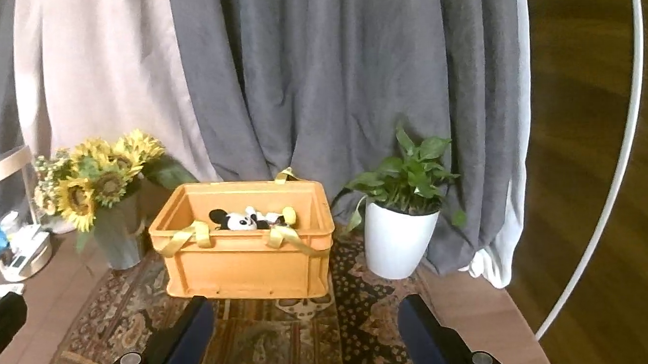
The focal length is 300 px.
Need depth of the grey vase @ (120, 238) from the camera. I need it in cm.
50.5cm

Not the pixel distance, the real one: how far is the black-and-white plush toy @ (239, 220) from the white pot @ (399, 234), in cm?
27.3cm

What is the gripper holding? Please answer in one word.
Nothing.

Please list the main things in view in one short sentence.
The view includes sunflowers in a vase, an orange crate with a plush toy inside, a potted green plant, curtains and a patterned rug.

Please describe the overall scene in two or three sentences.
An orange crate decorated with golden ribbons stands on a patterned rug, with a black-and-white plush toy inside it. A vase of sunflowers stands to its left and a leafy plant in a white pot stands to its right. Grey and pale pinkish curtains hang behind them, and dark gripper parts are visible along the bottom edge.

